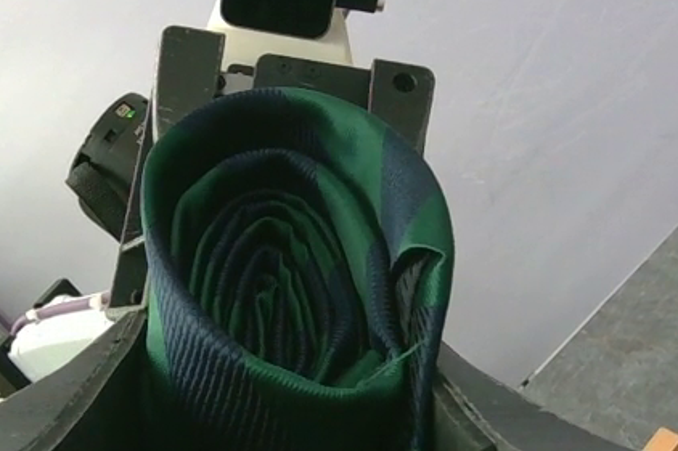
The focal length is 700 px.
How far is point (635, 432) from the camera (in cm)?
51.9
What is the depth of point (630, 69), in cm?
71.2
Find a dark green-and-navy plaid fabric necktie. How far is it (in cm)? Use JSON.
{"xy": [296, 214], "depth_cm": 14.3}
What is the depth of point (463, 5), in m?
0.71
